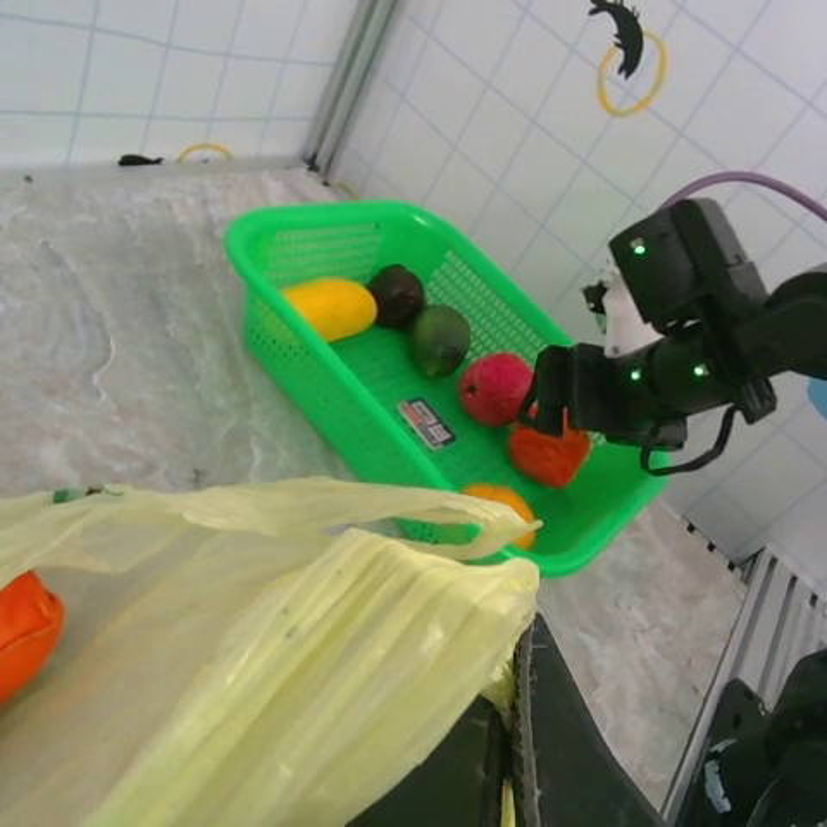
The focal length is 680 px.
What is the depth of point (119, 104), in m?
0.628
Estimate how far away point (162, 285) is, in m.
0.566
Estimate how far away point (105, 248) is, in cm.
55.9
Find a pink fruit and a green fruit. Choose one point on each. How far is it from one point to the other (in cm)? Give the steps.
Pink fruit: pixel (493, 383), depth ≈ 61.0 cm
Green fruit: pixel (440, 331), depth ≈ 62.8 cm
Offset in the image plane ≈ 7.0 cm
Depth offset = 62.8 − 61.0 = 1.8 cm
Straight-line distance = √(offset in the image plane² + depth offset²) = √(7.0² + 1.8²) = 7.2 cm
